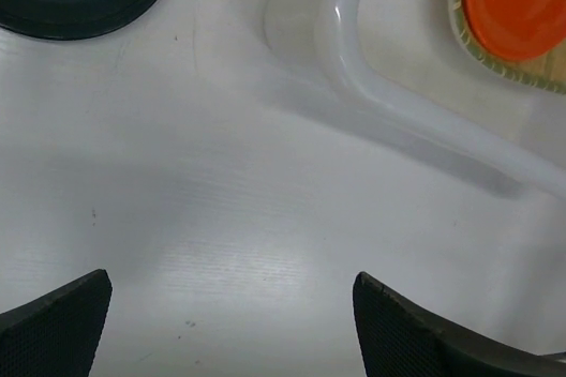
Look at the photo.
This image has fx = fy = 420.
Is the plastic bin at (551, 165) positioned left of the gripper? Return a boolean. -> false
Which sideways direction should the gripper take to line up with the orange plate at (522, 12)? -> right
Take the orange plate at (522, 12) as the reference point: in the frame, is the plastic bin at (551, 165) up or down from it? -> down
